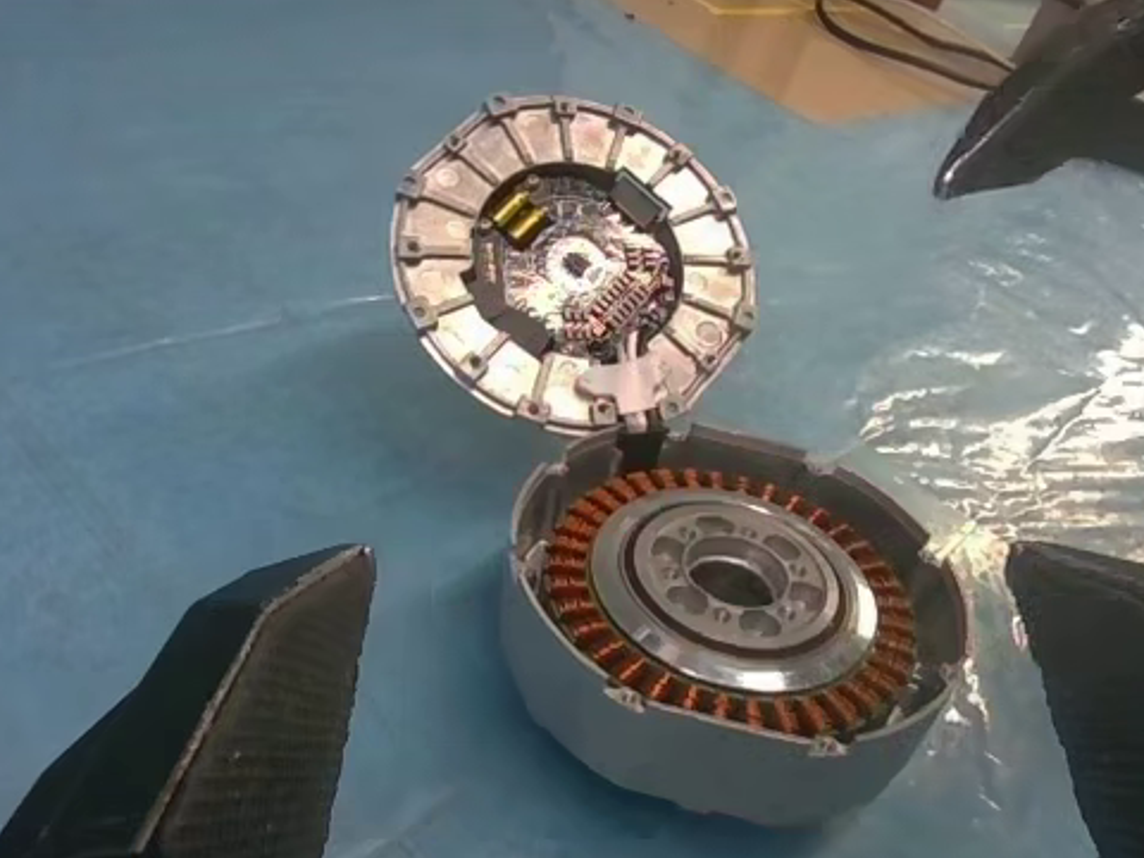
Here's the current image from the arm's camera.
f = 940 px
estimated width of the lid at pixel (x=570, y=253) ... 8.8 cm
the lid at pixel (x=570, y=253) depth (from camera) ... 23.6 cm
